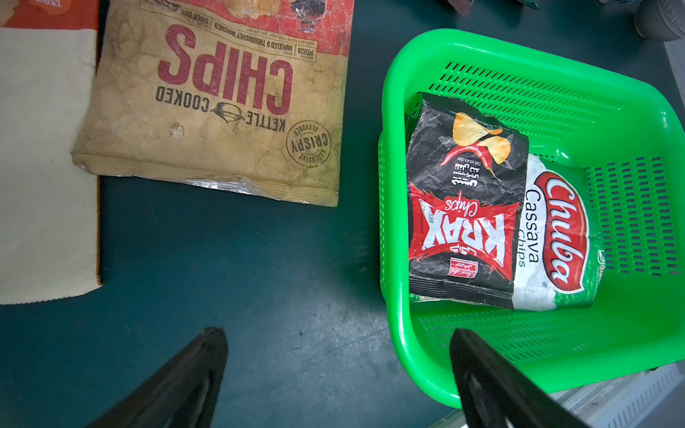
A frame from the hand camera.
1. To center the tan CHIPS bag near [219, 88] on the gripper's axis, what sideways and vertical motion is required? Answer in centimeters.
Left: 10.7 centimeters; up: 8.1 centimeters
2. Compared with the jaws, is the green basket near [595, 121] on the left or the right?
Right
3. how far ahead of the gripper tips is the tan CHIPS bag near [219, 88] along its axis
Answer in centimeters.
17.4 centimeters
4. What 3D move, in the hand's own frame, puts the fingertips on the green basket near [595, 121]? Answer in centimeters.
Right: 28.2 centimeters; up: 4.9 centimeters; forward: 21.2 centimeters
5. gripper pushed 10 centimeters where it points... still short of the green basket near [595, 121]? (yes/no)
Yes
